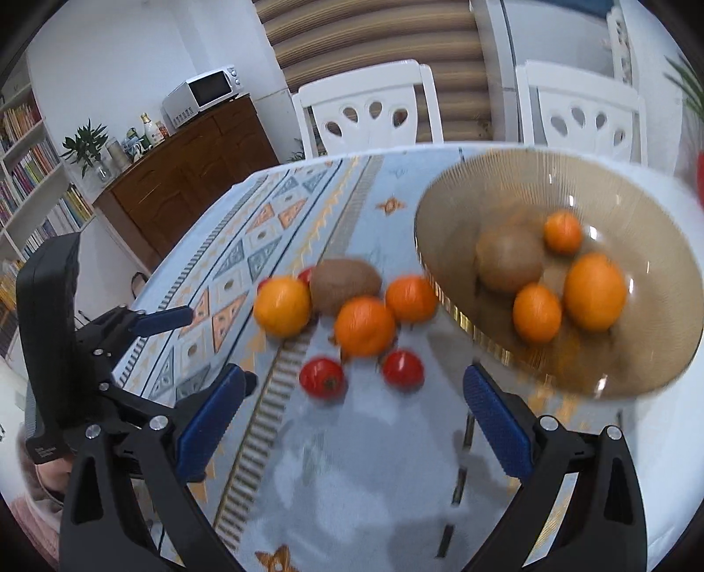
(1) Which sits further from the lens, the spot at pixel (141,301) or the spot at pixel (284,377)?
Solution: the spot at pixel (141,301)
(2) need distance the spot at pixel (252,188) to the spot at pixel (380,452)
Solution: 57.8 centimetres
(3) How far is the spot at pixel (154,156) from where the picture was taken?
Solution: 93.0 centimetres
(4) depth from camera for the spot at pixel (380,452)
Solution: 16.4 centimetres
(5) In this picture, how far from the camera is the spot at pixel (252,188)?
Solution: 55.7 centimetres
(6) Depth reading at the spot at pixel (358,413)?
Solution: 18.8 centimetres
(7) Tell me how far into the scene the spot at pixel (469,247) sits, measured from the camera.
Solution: 23.6 centimetres
